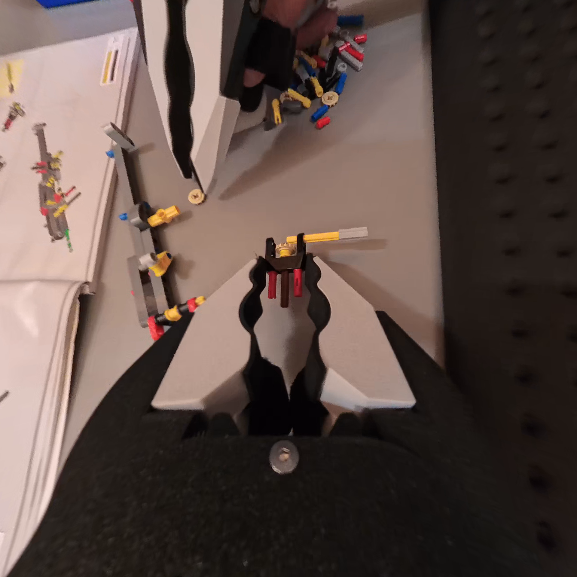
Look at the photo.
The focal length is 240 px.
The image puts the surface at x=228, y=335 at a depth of 0.08 m.
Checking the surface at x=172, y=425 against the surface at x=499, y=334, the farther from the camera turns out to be the surface at x=499, y=334.
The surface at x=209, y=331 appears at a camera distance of 0.09 m.
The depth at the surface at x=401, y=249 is 0.16 m.
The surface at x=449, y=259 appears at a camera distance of 0.14 m.
